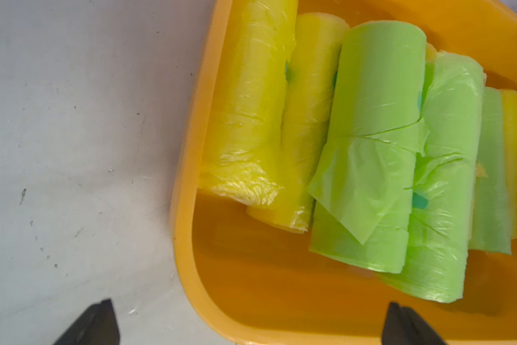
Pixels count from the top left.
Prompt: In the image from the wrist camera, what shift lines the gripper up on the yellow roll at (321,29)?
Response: That's 0.036 metres right and 0.033 metres up.

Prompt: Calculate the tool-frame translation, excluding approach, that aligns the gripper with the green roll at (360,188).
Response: Shift 0.047 metres right and 0.020 metres down.

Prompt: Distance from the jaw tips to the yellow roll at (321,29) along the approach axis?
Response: That'd be 0.172 metres.

